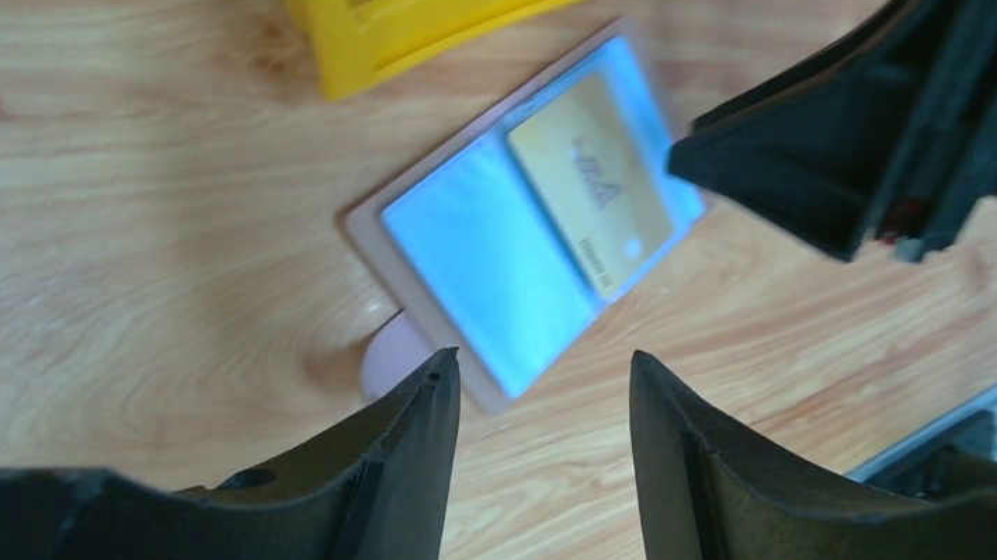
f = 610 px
Prompt: Is the yellow bin located at <382, 18> or the VIP credit card located at <573, 143> the nearer one?
Response: The yellow bin

Prompt: How long is the VIP credit card located at <573, 143> at its longest point?
Response: Approx. 0.084 meters

Prompt: dist the yellow bin located at <382, 18> to the VIP credit card located at <573, 143>?
Response: Approx. 0.104 meters

